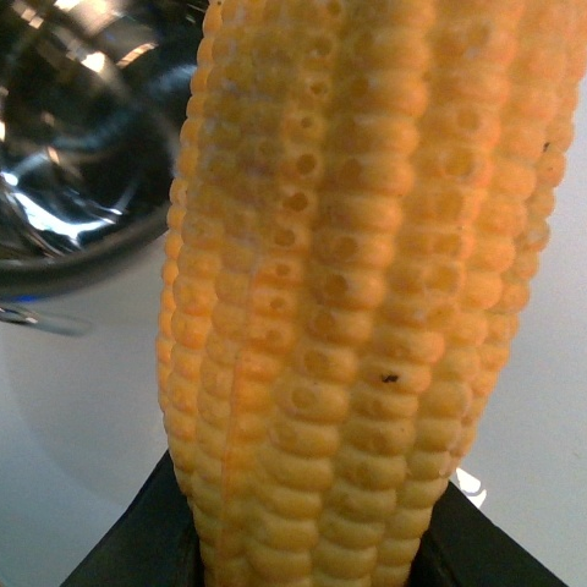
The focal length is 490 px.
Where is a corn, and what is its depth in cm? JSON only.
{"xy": [374, 146], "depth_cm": 5.5}
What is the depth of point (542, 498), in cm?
24.4
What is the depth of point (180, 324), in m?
0.066
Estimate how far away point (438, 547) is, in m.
0.061
